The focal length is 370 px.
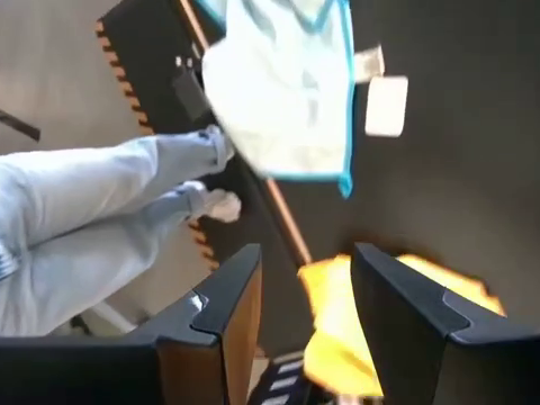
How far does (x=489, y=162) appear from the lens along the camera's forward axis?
13.09 inches

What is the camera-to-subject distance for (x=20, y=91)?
5.418 feet

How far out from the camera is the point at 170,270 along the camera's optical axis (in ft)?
4.88

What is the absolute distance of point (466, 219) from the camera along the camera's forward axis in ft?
1.15

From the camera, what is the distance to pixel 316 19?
33.7 centimetres

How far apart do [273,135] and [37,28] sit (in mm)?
1667

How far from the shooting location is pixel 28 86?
1.63 meters

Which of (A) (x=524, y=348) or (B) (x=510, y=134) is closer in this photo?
(A) (x=524, y=348)

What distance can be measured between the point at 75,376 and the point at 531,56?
39.0cm

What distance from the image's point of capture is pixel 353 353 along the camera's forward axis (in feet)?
1.10

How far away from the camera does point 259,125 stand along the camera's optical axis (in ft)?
1.20

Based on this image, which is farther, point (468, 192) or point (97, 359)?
point (468, 192)

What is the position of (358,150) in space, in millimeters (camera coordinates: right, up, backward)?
(91, 54, -373)

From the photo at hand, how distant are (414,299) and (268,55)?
32.0cm

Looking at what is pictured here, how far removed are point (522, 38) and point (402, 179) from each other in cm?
15.6

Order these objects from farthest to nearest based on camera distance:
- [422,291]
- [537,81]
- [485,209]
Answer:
[485,209]
[537,81]
[422,291]

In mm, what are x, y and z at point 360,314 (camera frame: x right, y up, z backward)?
(24, -30, -98)

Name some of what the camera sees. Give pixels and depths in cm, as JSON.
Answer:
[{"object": "white tag", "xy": [386, 104], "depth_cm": 35.1}]
